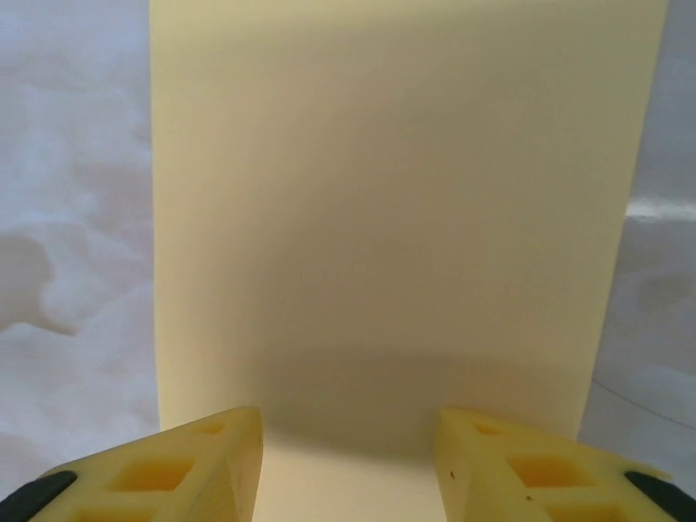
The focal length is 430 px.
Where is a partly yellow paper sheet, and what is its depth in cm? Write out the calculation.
Position in the image: (393, 178)
Opposite edges: (156, 261), (613, 261)
Apparent size = 613 - 156 = 457 px
Actual size ≈ 9.6 cm
Distance from the camera = focal length * actual size / apparent size = 430 * 9.6 / 457 = 9.0 cm
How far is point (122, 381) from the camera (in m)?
0.107
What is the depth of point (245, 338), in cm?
9.8
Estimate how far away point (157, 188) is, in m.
0.095
